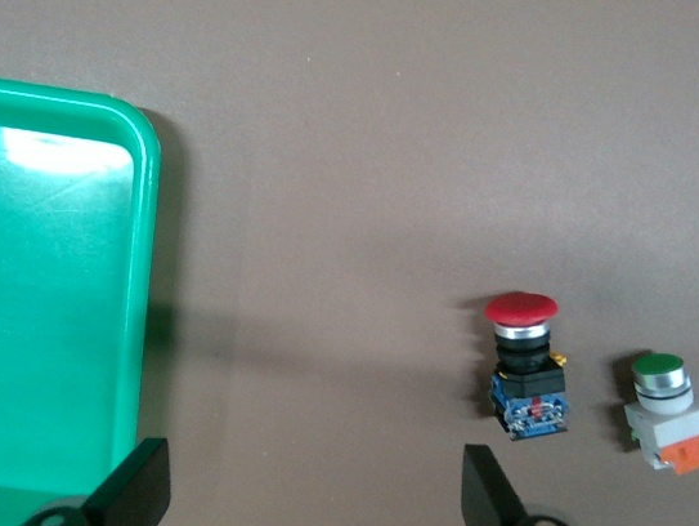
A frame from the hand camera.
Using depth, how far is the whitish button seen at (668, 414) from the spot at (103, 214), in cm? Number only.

33.5

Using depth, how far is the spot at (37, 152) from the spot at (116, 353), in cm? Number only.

11.8

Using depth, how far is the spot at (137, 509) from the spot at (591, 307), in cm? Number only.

26.2

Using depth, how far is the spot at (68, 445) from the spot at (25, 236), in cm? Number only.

12.5

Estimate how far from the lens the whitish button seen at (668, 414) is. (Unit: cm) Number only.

27.6

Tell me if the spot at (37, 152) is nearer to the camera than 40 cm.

Yes.

